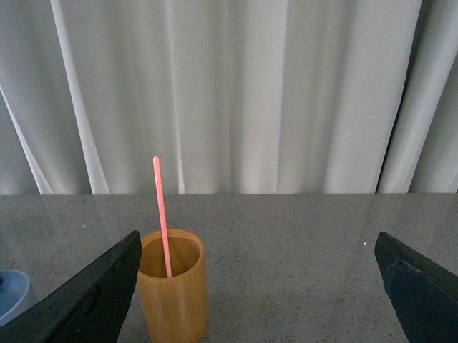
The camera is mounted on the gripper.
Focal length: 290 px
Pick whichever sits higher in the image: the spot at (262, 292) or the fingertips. The fingertips
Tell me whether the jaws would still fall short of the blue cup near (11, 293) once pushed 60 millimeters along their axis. Yes
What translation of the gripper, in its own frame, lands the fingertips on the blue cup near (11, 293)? 26.7 centimeters to the left, then 22.0 centimeters down, then 14.3 centimeters forward
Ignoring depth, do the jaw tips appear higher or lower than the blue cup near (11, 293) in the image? Higher
